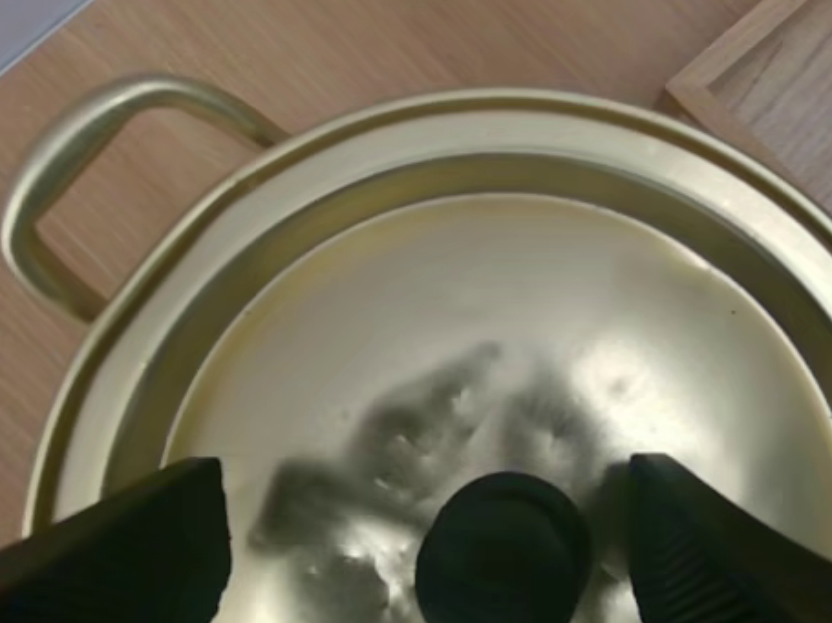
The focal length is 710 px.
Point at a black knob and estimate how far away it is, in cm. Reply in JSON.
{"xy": [505, 567], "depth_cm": 10.0}
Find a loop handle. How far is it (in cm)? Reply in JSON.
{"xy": [59, 158], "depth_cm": 12.1}
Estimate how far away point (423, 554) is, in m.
0.102
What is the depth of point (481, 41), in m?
0.215
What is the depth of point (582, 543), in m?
0.113
